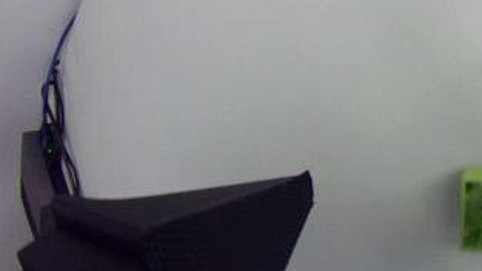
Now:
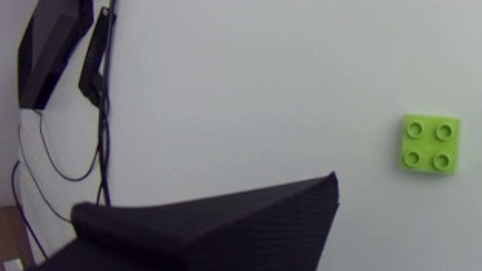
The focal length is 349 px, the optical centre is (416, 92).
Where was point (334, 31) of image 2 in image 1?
out of view
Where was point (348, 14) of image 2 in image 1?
out of view
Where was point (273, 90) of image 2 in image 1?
out of view
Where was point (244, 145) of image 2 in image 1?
out of view
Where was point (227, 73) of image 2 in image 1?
out of view
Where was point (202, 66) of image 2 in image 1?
out of view
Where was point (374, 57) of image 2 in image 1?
out of view
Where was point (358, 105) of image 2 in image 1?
out of view
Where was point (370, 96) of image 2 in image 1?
out of view
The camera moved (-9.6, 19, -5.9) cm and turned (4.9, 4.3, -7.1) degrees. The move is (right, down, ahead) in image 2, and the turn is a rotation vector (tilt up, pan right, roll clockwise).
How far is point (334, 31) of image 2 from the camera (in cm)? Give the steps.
Match in image 1: out of view, so can't triangulate
Depth by eye ~ 22.6 cm
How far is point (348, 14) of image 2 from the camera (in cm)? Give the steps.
Match in image 1: out of view, so can't triangulate
Depth by eye ~ 22.5 cm
